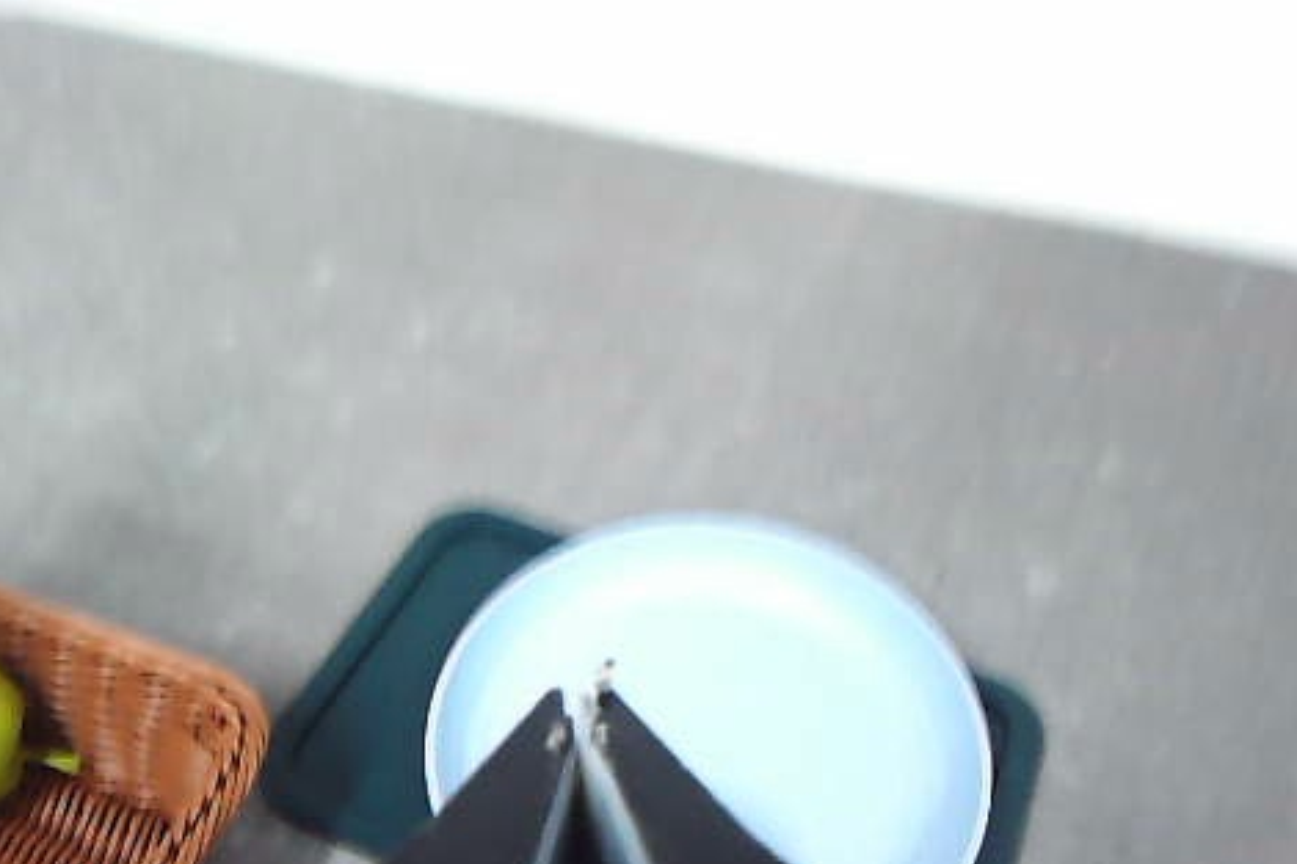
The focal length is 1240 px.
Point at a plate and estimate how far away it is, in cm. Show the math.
Location: (774, 658)
Opposite edges: (466, 624), (989, 781)
Apparent size = sqrt((989 - 466)^2 + (781 - 624)^2) = 546 px
True size: about 19.6 cm
Distance = focal length * true size / apparent size = 1240 * 19.6 / 546 = 44.5 cm
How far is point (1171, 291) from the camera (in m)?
0.65
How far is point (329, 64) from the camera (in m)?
0.85
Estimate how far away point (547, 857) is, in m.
0.10
